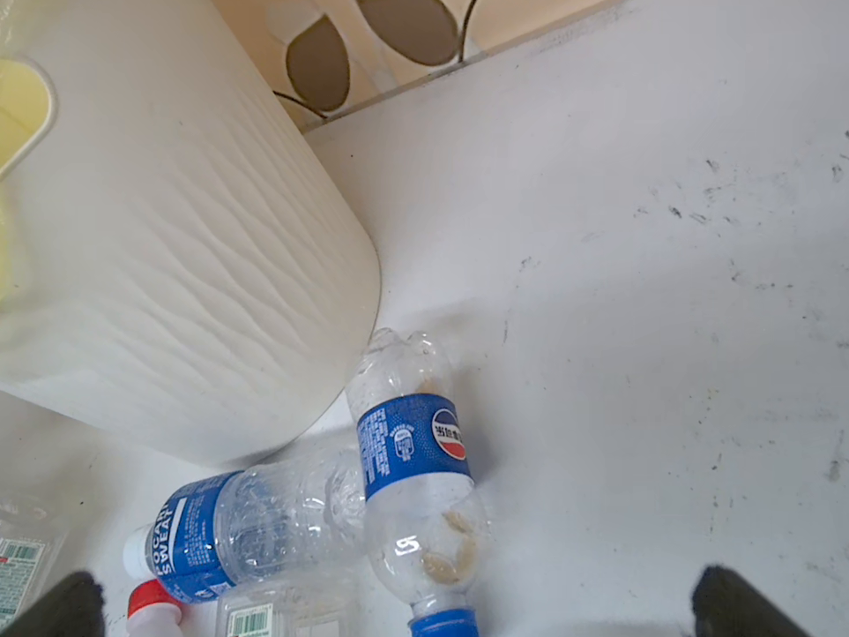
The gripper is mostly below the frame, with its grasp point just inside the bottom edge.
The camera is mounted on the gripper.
What's the range from the camera to the bottle near x=428, y=529 in millimetres? Digits only.
Answer: 283
Is the target, the bottle near x=428, y=529, left or right of where the fingers are?
Answer: right
